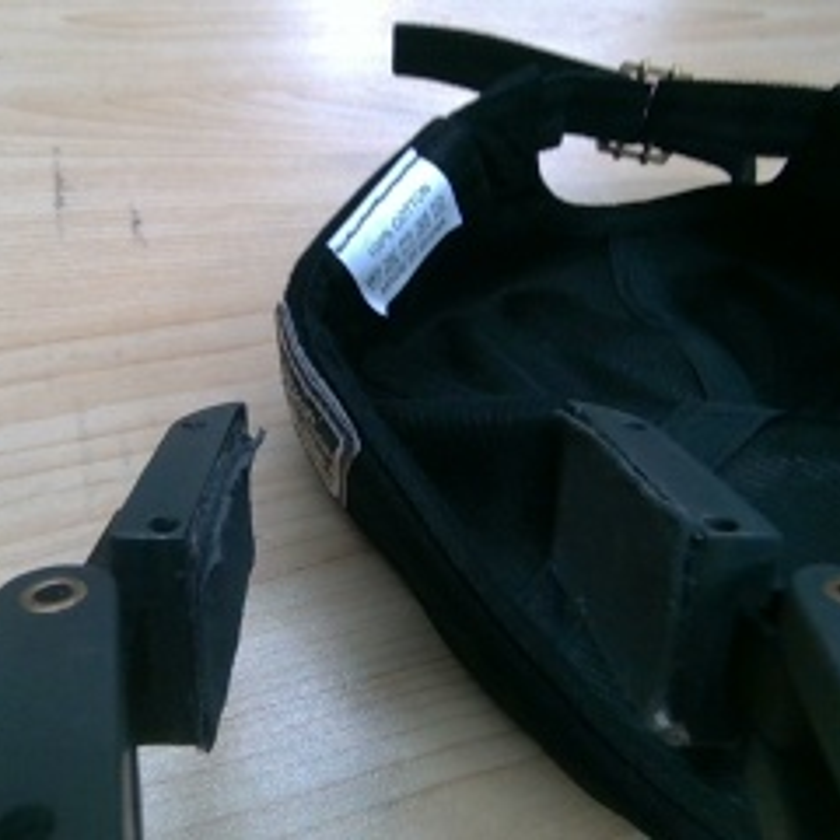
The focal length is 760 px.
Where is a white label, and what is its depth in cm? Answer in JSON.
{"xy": [400, 229], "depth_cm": 14.5}
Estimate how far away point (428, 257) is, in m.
0.15
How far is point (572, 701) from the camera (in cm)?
10.2
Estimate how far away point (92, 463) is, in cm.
16.7
